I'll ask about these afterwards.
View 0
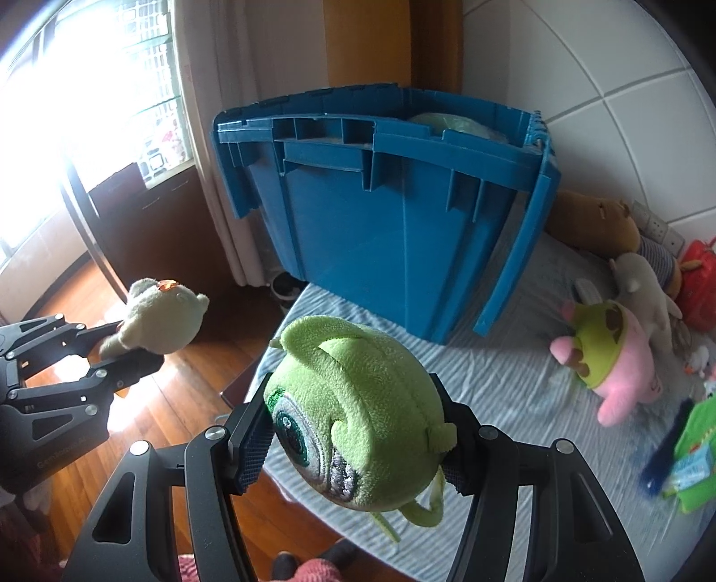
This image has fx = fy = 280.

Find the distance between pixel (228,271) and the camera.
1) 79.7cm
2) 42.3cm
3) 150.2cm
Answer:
3
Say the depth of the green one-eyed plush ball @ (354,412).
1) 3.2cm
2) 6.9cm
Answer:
2
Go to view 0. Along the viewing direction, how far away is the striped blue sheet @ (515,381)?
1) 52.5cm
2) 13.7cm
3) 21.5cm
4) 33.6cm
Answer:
4
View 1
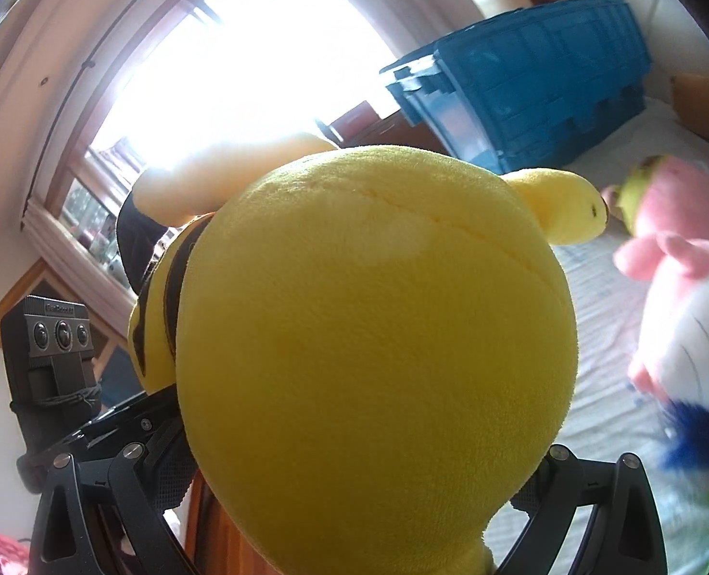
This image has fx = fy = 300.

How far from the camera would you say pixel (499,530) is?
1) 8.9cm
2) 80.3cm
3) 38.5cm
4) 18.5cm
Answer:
4
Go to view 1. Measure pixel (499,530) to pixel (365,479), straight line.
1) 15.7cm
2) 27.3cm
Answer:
2
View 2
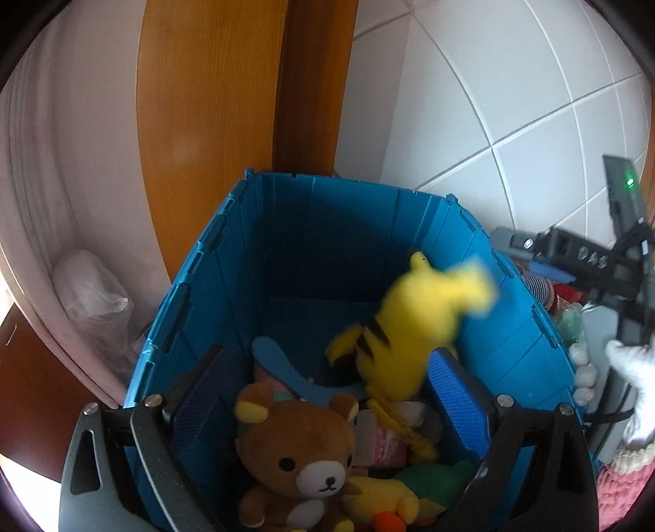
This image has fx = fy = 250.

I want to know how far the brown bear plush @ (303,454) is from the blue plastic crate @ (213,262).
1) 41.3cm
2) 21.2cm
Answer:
2
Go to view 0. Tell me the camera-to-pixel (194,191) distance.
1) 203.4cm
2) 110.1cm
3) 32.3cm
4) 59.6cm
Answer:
2
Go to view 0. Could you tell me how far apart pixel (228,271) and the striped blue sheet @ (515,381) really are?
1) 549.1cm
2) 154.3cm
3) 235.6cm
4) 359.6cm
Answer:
2
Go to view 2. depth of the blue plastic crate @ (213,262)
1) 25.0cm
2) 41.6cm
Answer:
1
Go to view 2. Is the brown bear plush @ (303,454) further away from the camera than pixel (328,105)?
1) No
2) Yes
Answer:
1
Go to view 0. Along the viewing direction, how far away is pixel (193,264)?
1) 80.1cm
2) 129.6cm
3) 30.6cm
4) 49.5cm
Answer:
2
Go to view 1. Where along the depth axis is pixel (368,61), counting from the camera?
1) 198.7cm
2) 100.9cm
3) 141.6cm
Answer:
3
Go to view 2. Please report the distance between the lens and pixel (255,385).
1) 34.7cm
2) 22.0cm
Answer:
2
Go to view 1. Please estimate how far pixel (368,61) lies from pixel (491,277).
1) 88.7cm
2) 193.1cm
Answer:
2
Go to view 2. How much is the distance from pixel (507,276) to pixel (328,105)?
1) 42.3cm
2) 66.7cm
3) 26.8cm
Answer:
1
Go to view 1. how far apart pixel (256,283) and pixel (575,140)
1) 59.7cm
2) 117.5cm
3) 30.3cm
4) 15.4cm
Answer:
1
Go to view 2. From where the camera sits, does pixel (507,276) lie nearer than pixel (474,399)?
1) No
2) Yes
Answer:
1
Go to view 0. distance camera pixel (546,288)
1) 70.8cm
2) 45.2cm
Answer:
2
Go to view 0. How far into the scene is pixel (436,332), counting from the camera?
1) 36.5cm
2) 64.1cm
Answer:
1
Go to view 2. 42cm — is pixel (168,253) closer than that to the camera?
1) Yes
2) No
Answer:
2
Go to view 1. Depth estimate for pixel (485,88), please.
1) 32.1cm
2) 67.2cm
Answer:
1
